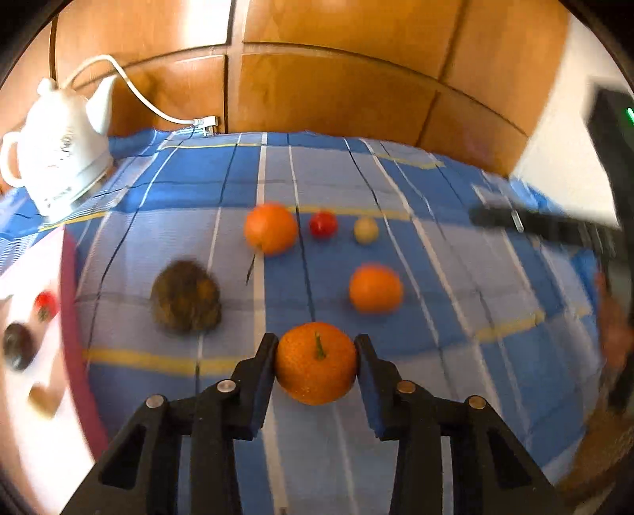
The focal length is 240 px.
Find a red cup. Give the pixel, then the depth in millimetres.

not found

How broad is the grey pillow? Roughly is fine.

grey pillow not visible

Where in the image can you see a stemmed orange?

(316, 363)

